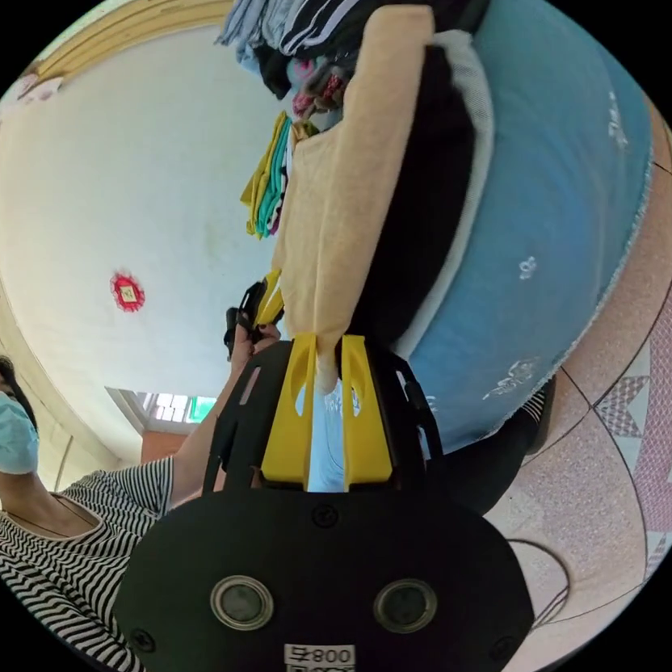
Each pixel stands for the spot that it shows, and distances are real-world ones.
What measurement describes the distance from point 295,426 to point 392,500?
0.039 m

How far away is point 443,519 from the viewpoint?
0.138ft

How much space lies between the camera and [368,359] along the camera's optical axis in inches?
3.98

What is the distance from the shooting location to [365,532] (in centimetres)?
4.1

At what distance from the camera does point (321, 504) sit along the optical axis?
4.6 cm

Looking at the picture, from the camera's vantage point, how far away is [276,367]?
94 mm

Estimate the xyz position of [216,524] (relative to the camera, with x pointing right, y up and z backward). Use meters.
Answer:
(-0.028, -0.045, -0.038)

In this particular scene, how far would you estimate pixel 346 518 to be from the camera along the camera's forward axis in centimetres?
4.3

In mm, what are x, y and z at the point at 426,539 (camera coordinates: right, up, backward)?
(23, -48, -39)

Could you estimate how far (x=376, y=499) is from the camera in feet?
0.156

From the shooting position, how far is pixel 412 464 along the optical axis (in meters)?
0.062

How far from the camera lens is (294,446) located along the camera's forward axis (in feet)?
0.218

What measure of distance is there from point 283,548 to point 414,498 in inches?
1.35

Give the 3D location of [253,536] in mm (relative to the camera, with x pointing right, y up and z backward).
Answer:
(-19, -46, -38)
